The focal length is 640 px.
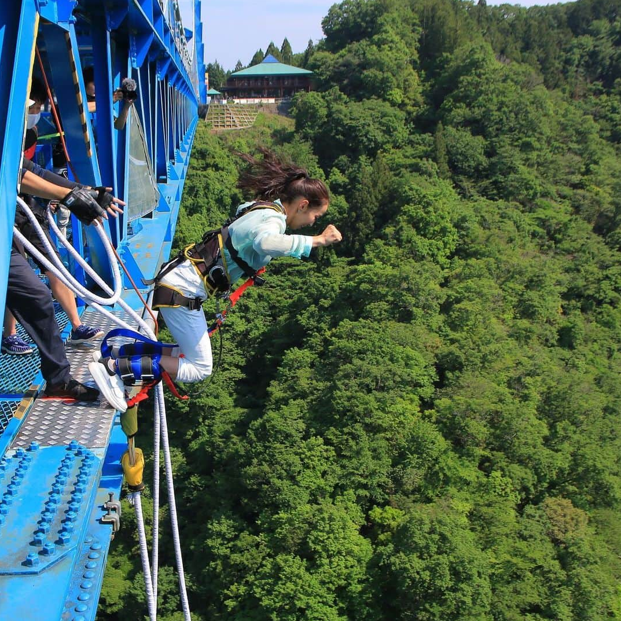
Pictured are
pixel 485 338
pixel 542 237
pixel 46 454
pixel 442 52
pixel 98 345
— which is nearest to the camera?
pixel 46 454

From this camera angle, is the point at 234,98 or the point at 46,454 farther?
the point at 234,98

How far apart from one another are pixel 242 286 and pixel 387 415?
55.6 ft

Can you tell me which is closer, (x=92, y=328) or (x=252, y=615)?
(x=92, y=328)

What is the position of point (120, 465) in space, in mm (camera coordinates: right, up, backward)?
(-1200, -974, -4016)

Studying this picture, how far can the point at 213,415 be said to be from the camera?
79.9ft

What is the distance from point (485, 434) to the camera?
1973cm

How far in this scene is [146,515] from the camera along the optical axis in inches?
798

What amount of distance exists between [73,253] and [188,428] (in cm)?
2174

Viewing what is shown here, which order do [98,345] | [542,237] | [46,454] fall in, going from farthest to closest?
[542,237] → [98,345] → [46,454]

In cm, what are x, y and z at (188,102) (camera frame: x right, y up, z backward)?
(-347, 593, -1812)

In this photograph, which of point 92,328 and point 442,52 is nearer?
point 92,328

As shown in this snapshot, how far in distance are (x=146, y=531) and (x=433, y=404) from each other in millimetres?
10354

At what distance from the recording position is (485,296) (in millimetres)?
26753

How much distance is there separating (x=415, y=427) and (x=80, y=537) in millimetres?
17172

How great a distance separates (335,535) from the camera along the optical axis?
1701 centimetres

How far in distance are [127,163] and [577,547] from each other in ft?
53.7

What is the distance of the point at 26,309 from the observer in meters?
3.59

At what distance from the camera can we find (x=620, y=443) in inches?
837

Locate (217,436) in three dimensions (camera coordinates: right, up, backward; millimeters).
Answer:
(-3336, -4518, -22817)

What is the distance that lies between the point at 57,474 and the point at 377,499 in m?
16.1

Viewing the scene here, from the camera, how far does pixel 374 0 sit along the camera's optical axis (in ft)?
164

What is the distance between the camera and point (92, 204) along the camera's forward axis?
319 centimetres
